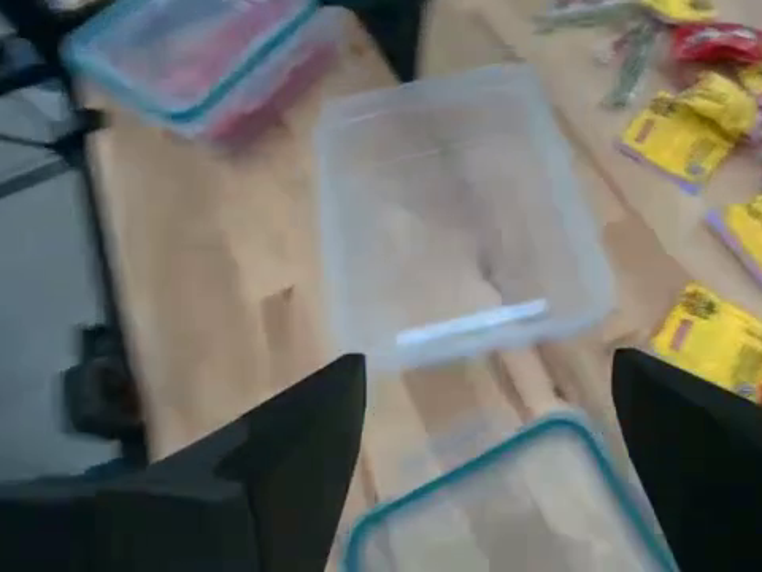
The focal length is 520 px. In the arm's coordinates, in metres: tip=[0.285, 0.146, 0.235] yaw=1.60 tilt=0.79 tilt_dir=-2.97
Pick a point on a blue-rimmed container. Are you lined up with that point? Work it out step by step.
Blue-rimmed container: at (497, 493)
Going straight down, the gripper lands at: (522, 471)
Offset right in the picture ≈ -0.016 m
Offset up in the picture ≈ -0.013 m
Picture right, in the arm's axes = (cos(yaw), sin(yaw)) = (cos(1.60), sin(1.60)) = (-0.029, 1.000)
Picture up, in the arm's axes = (-sin(yaw), cos(yaw)) = (-1.000, -0.029)
Move = offset right × picture right + offset up × picture up = -0.016 × (-0.029, 1.000) + (-0.013) × (-1.000, -0.029) = (0.013, -0.016) m
Goal = tip + move = (0.285, 0.146) + (0.013, -0.016) = (0.298, 0.130) m
Distance to move = √(0.013² + (-0.016)²) = 0.021 m
Lined up (within 0.02 m)? 0.021 ≥ 0.02, so no
